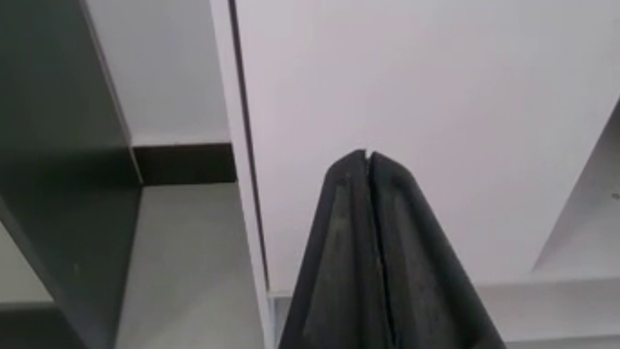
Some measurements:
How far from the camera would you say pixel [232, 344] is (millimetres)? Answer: 655 mm
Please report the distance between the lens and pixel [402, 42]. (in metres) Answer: 0.347 m
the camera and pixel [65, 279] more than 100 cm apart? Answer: No
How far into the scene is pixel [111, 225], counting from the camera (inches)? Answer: 26.4 in
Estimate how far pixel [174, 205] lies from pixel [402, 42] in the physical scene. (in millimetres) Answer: 514 mm
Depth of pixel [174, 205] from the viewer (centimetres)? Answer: 79.0 cm
